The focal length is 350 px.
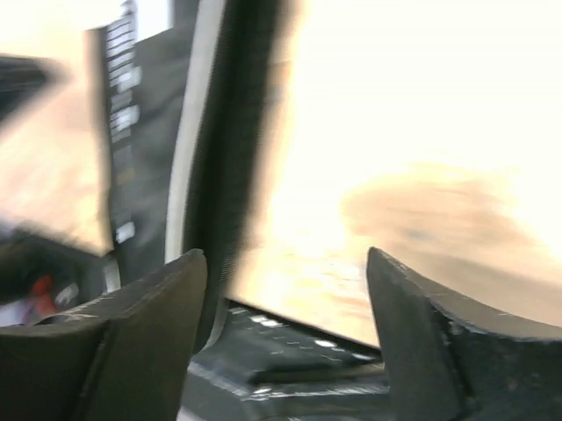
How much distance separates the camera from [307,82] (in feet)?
0.636

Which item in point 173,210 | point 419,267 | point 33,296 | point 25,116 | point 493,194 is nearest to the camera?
point 493,194

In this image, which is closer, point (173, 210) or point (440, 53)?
point (440, 53)

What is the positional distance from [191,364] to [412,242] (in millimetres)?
199

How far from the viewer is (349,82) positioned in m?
0.183

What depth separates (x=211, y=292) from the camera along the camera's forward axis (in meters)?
0.234

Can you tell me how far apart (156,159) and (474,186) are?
0.632 feet

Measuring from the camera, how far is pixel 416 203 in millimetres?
178

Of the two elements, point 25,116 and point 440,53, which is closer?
point 440,53

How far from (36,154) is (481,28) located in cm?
38.6

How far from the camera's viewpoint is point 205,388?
270 mm

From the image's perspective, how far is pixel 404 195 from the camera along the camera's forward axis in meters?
0.180

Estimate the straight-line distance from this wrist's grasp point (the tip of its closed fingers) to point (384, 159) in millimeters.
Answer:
78

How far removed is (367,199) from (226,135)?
0.097m

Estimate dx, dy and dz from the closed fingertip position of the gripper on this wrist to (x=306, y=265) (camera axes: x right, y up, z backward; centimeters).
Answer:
(1.3, -1.3, -6.6)

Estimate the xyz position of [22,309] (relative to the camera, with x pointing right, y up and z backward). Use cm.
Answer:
(-27.9, -9.8, -35.8)

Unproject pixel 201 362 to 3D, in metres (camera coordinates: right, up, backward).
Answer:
(-0.068, -0.115, -0.268)

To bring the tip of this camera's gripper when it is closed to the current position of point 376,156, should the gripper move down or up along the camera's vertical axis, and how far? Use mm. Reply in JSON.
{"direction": "up", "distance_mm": 50}

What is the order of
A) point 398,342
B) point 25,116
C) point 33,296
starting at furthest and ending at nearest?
point 33,296 > point 25,116 > point 398,342

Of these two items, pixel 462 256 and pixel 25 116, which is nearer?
pixel 462 256

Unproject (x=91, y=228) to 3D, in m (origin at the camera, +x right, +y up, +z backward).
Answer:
(-0.181, -0.012, -0.316)

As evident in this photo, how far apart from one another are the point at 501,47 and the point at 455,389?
5.79 inches

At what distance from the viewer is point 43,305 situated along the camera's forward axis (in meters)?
0.363

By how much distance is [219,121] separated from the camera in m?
0.212

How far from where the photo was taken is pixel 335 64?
185mm

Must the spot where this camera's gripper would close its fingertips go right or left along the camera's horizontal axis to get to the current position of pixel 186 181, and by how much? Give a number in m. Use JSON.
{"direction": "left", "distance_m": 0.057}

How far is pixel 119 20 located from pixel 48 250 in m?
0.242
